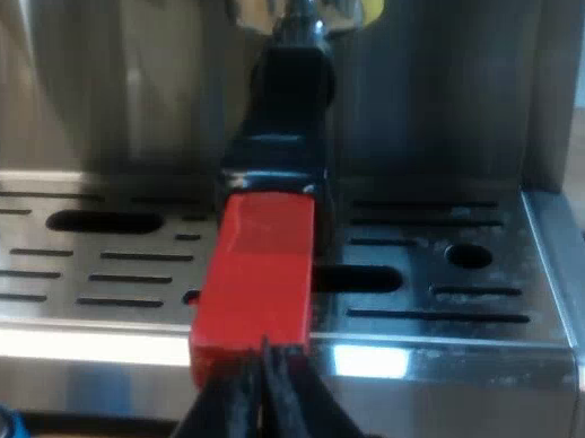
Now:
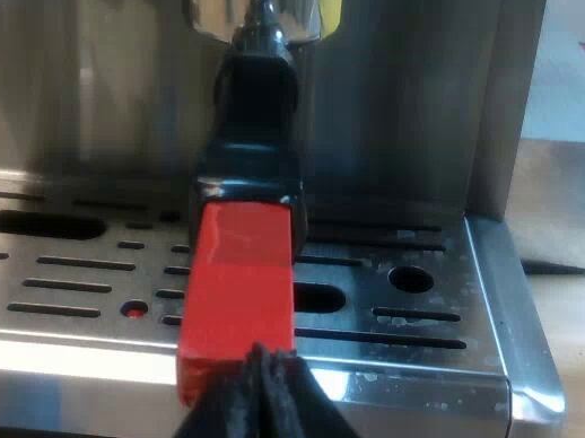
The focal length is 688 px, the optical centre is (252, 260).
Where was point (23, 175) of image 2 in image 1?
[81, 176]
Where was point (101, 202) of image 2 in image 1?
[155, 197]
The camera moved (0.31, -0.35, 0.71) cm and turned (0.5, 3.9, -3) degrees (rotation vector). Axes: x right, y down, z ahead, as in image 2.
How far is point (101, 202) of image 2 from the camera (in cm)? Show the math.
Same point in image 1: (155, 197)
Lens distortion: small
With the camera's turn undone = (155, 197) rotated by (-0.5, -3.9, 3) degrees = (110, 196)
Disparity in x = 110 - 101 = 9 px, too small to triangulate
Depth by eye ~ 33.6 cm
